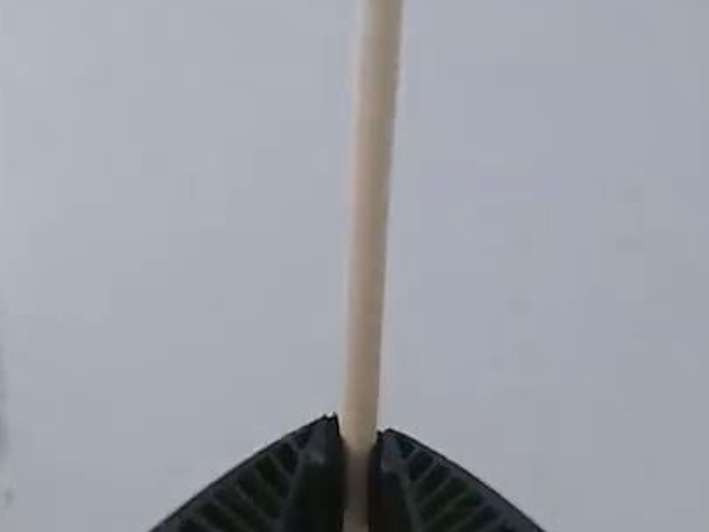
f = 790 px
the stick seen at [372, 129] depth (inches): 4.8
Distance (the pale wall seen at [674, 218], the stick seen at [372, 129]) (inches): 8.9
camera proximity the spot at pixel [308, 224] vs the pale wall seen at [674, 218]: pale wall seen at [674, 218]
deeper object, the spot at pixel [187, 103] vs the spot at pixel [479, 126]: spot at pixel [187, 103]
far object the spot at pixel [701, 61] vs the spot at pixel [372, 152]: spot at pixel [701, 61]
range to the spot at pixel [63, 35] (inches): 18.4
